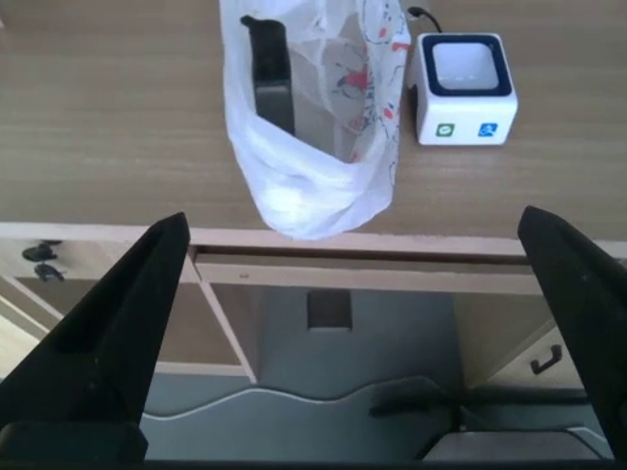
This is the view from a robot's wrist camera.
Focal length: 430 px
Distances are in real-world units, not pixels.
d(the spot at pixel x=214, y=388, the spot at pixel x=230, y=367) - 4.4 in
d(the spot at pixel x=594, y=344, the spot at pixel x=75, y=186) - 18.5 in
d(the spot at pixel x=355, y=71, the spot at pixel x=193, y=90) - 7.9 in
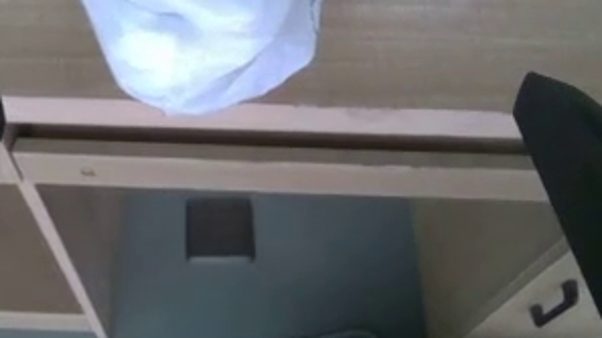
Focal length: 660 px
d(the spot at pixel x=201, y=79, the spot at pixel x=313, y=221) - 33.3 in
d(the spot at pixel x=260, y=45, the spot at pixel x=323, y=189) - 9.0 in
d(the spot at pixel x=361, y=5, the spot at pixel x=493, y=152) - 6.4 in
